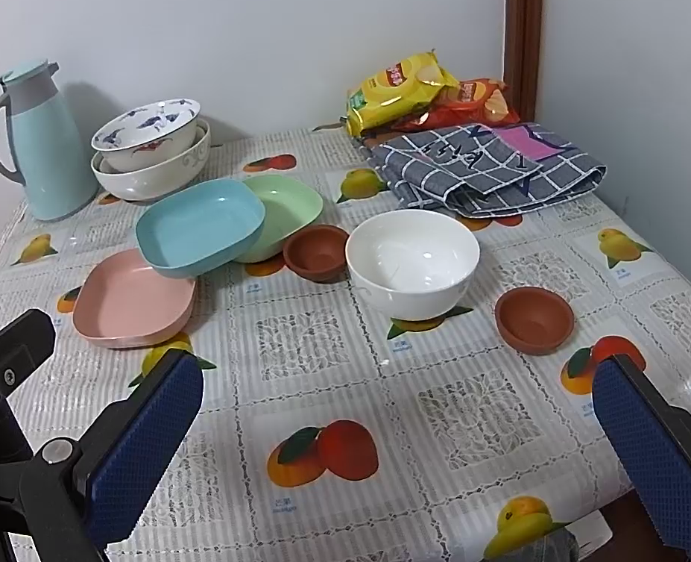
Of the white bowl located at (x=412, y=263) and the spot at pixel (x=538, y=389), the camera is closer to the spot at pixel (x=538, y=389).
The real-world distance between the white bowl located at (x=412, y=263) and the spot at pixel (x=30, y=103) is approximately 58 centimeters.
The depth of the spot at pixel (x=30, y=103) is 52 centimeters.
From where the picture was taken, the spot at pixel (x=327, y=418) is about 35 centimeters away.
